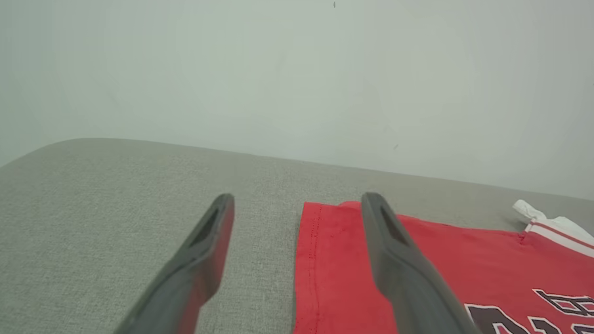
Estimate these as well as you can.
Query: Between the jersey located at (x=478, y=260) and point (x=114, y=58), how far is it?
Options: 132.0 cm | 67.4 cm | 258.6 cm | 506.5 cm
Result: 67.4 cm
Query: How far does the jersey located at (x=478, y=260) lie from the point of view of this shot?
Options: 31.4 cm | 17.5 cm | 9.8 cm | 5.5 cm
Result: 31.4 cm
Query: Compare point (x=447, y=239) with point (x=114, y=58): which one is closer to the camera?
Options: point (x=114, y=58) | point (x=447, y=239)
Result: point (x=447, y=239)
Query: For this image, is point (x=409, y=209) less than 25 cm away from the camera?
Options: Yes | No
Result: No
